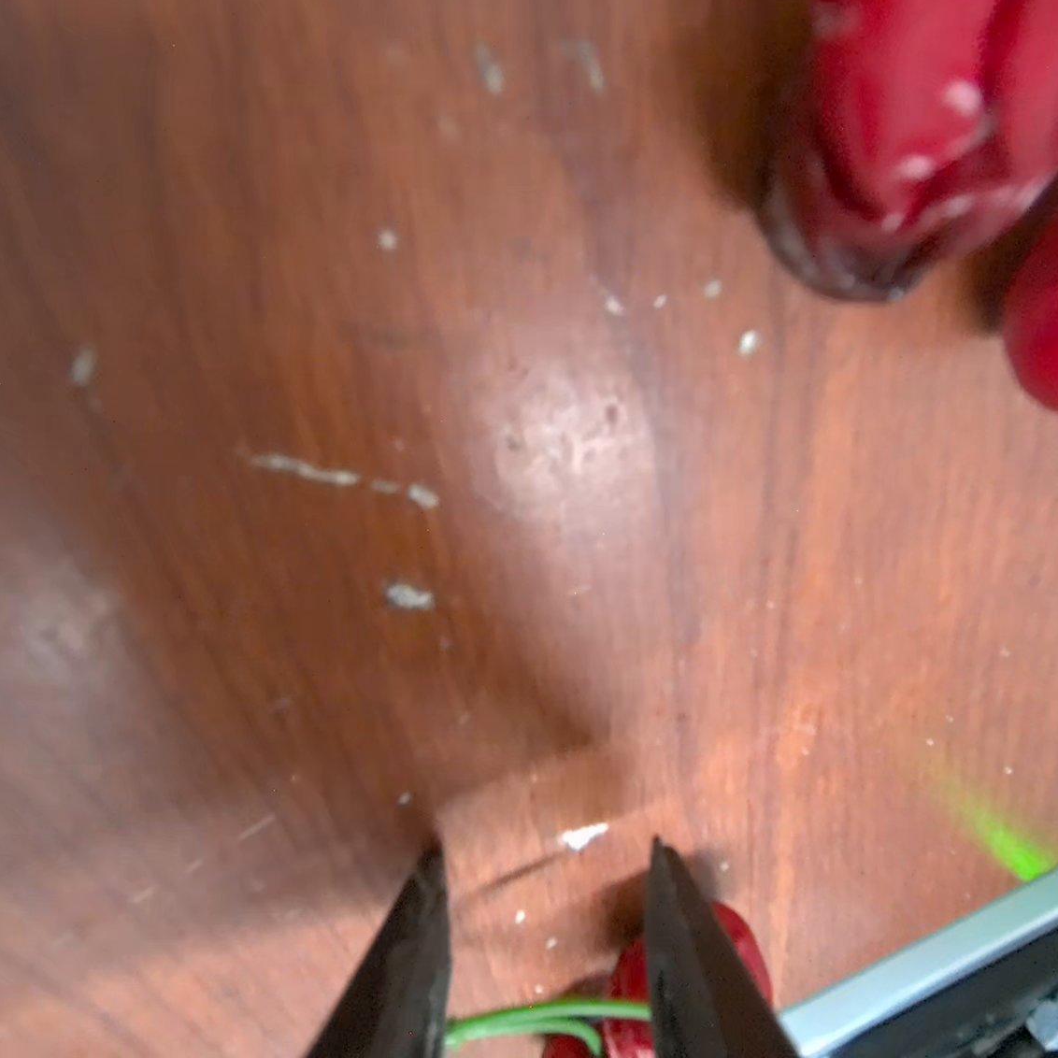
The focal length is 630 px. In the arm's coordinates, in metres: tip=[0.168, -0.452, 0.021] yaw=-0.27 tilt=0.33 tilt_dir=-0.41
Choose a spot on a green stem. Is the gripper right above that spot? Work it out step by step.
Green stem: pixel (544, 1009)
Where the gripper would land: (533, 840)
Gap right in the picture: about 0.001 m
Gap up in the picture: about -0.045 m
Picture right, in the arm's axes = (cos(yaw), sin(yaw)) = (cos(-0.27), sin(-0.27)) = (0.964, -0.267)
Picture up, in the arm's axes = (-sin(yaw), cos(yaw)) = (0.267, 0.964)
Move = gap right * picture right + gap up * picture up = 0.001 * (0.964, -0.267) + (-0.045) * (0.267, 0.964) = (-0.011, -0.044) m
New position = tip + move = (0.168, -0.452) + (-0.011, -0.044) = (0.157, -0.496) m
Length of the move = sqrt((-0.011)^2 + (-0.044)^2) = 0.045 m
Lined up (within 0.02 m)? 0.045 >= 0.02, so no
